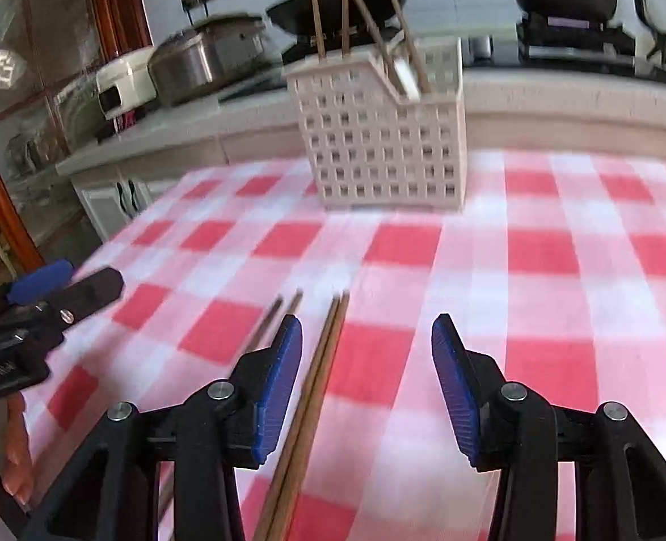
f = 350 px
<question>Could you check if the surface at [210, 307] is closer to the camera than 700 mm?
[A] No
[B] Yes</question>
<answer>B</answer>
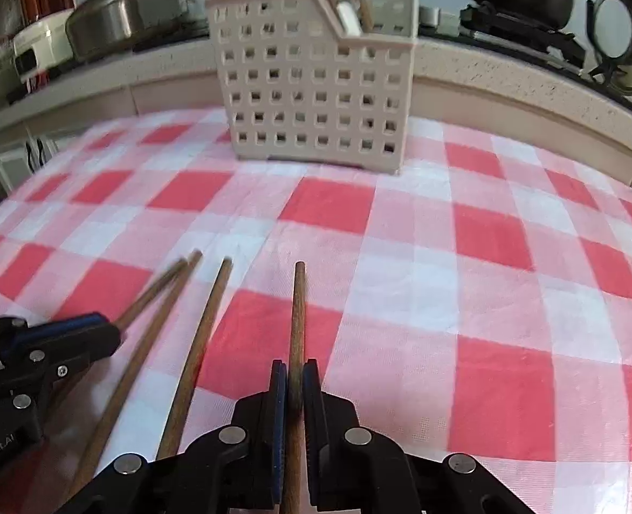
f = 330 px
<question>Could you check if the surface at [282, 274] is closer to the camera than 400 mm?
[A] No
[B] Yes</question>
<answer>B</answer>
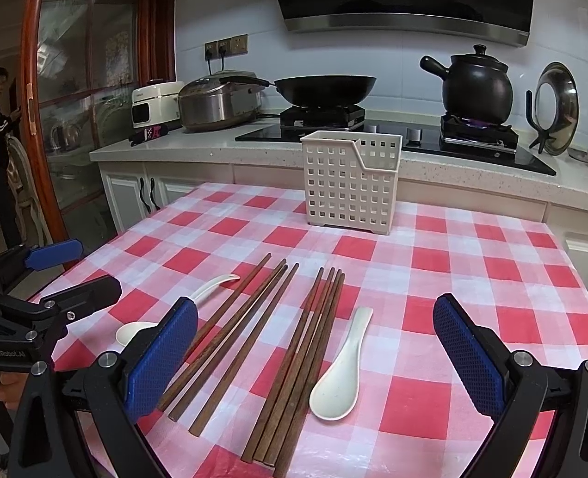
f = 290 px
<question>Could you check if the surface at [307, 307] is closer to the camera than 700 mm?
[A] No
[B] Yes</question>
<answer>B</answer>
